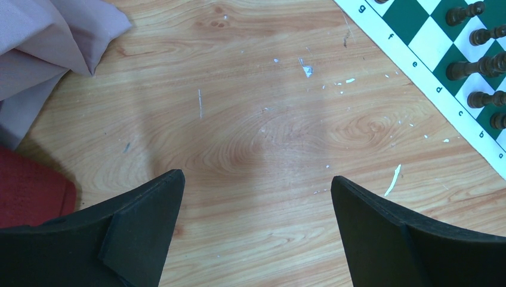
* **the board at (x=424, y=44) side relative to gripper (left/right):** Right
* **left/right shift for the dark pawn at (x=459, y=13):** 18.3 cm right
* **camera range to the dark pawn at (x=459, y=13):** 23.4 cm
* **the board ahead of fingertips along the gripper's axis:** 14.9 cm
* **range to the pink cloth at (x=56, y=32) from gripper tips:** 12.4 cm
